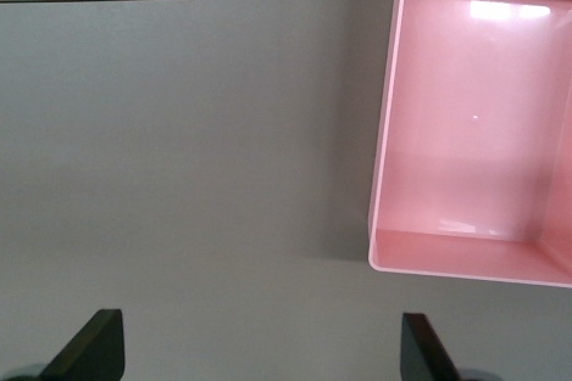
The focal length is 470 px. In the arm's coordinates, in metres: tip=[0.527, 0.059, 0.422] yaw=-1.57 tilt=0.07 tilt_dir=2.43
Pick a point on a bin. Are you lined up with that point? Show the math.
Bin: pixel (490, 264)
Spot straight below the gripper: (302, 139)
Gap right in the picture ≈ 0.212 m
Gap up in the picture ≈ -0.133 m
Picture right, in the arm's axes = (cos(yaw), sin(yaw)) = (cos(-1.57), sin(-1.57)) = (0.001, -1.000)
Picture up, in the arm's axes = (-sin(yaw), cos(yaw)) = (1.000, 0.001)
Move = gap right × picture right + gap up × picture up = 0.212 × (0.001, -1.000) + (-0.133) × (1.000, 0.001) = (-0.133, -0.212) m
Target = tip + move = (0.527, 0.059) + (-0.133, -0.212) = (0.394, -0.153) m
Length of the move = √((-0.133)² + (-0.212)²) = 0.250 m
Lined up (within 0.02 m)? 0.250 ≥ 0.02, so no
